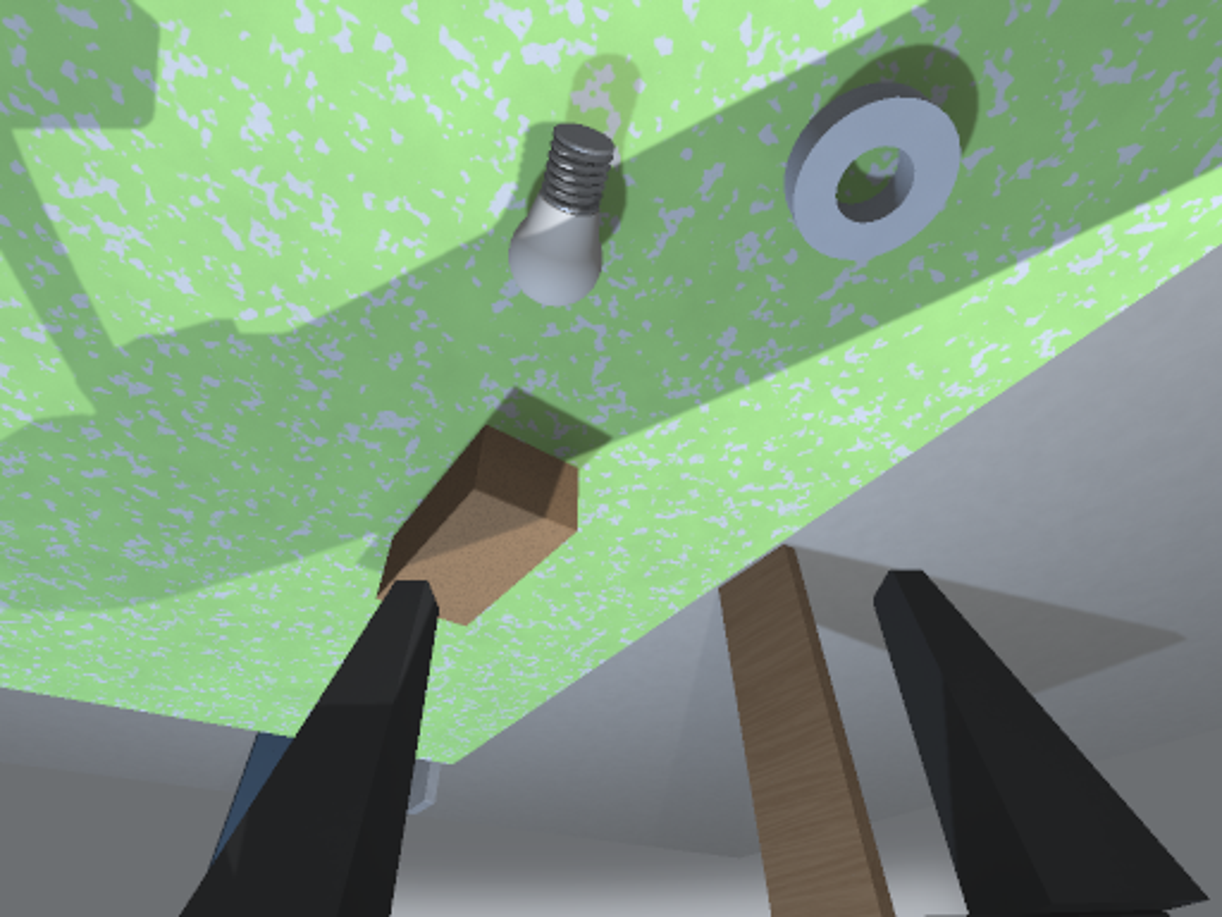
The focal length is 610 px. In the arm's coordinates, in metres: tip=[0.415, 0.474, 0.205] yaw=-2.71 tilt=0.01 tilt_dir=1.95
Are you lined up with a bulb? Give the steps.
Bulb: at (564, 220)
Where the gripper would land: (620, 150)
Error right in the picture ≈ -0.024 m
Error up in the picture ≈ -0.014 m
Picture right, in the arm's axes = (cos(yaw), sin(yaw)) = (cos(-2.71), sin(-2.71)) = (-0.908, -0.418)
Picture up, in the arm's axes = (-sin(yaw), cos(yaw)) = (0.418, -0.908)
Move = error right · picture right + error up · picture up = -0.024 · (-0.908, -0.418) + (-0.014) · (0.418, -0.908) = (0.016, 0.023) m
New position = tip + move = (0.415, 0.474) + (0.016, 0.023) = (0.431, 0.497) m
Length of the move = √(0.016² + 0.023²) = 0.028 m
Lined up (within 0.02 m)? 0.028 ≥ 0.02, so no
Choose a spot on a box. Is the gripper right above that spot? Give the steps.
Box: at (485, 524)
Where the gripper would land: (620, 150)
Error right in the picture ≈ -0.081 m
Error up in the picture ≈ -0.192 m
Picture right, in the arm's axes = (cos(yaw), sin(yaw)) = (cos(-2.71), sin(-2.71)) = (-0.908, -0.418)
Picture up, in the arm's axes = (-sin(yaw), cos(yaw)) = (0.418, -0.908)
Move = error right · picture right + error up · picture up = -0.081 · (-0.908, -0.418) + (-0.192) · (0.418, -0.908) = (-0.007, 0.208) m
New position = tip + move = (0.415, 0.474) + (-0.007, 0.208) = (0.408, 0.682) m
Length of the move = √((-0.007)² + 0.208²) = 0.208 m
Lined up (within 0.02 m)? 0.208 ≥ 0.02, so no
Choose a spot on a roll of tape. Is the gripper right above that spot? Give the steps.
Roll of tape: at (903, 192)
Where the gripper would land: (620, 150)
Error right in the picture ≈ 0.122 m
Error up in the picture ≈ -0.013 m
Picture right, in the arm's axes = (cos(yaw), sin(yaw)) = (cos(-2.71), sin(-2.71)) = (-0.908, -0.418)
Picture up, in the arm's axes = (-sin(yaw), cos(yaw)) = (0.418, -0.908)
Move = error right · picture right + error up · picture up = 0.122 · (-0.908, -0.418) + (-0.013) · (0.418, -0.908) = (-0.116, -0.039) m
New position = tip + move = (0.415, 0.474) + (-0.116, -0.039) = (0.299, 0.435) m
Length of the move = √((-0.116)² + (-0.039)²) = 0.122 m
Lined up (within 0.02 m)? 0.122 ≥ 0.02, so no
